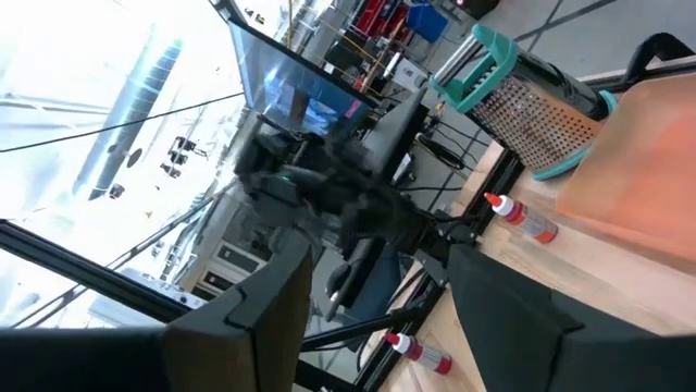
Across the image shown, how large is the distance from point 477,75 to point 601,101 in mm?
186

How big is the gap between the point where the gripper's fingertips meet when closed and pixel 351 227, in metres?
0.363

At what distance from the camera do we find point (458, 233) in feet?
2.296

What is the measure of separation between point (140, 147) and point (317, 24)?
2452 mm

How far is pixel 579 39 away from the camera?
2.441 metres

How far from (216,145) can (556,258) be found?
3767 millimetres

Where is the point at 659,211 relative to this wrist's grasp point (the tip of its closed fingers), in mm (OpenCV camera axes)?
(345, -3, 292)

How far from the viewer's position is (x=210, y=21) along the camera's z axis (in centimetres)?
358.5

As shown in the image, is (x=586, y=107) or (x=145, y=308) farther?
(x=145, y=308)

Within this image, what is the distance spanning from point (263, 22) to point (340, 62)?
102.6 centimetres

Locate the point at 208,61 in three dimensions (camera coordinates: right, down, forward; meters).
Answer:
(-1.450, -1.415, 3.654)

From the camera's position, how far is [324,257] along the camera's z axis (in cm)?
148.6

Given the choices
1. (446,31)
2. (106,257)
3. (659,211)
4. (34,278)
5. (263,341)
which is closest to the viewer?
(263,341)

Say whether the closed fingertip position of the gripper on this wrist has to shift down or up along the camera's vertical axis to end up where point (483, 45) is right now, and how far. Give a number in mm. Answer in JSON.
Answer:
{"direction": "up", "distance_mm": 235}

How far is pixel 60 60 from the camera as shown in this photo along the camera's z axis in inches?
102.16

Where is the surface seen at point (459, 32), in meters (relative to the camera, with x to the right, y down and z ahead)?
(1.631, -2.440, 5.187)

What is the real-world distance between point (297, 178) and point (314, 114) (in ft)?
2.619

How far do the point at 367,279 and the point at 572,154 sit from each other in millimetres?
703

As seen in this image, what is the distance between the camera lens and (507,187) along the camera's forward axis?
0.682 m

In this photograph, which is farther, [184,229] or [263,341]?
[184,229]

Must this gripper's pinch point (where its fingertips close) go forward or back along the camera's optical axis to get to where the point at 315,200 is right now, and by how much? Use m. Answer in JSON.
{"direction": "forward", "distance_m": 0.381}

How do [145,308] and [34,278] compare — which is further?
[34,278]

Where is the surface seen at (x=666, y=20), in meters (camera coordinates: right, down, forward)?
(1.633, -0.915, 1.814)

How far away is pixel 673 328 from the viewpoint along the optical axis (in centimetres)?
33.4

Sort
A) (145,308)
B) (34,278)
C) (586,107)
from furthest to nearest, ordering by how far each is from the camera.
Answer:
(34,278), (145,308), (586,107)

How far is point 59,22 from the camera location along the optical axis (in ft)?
8.059

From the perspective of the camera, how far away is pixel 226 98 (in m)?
3.762
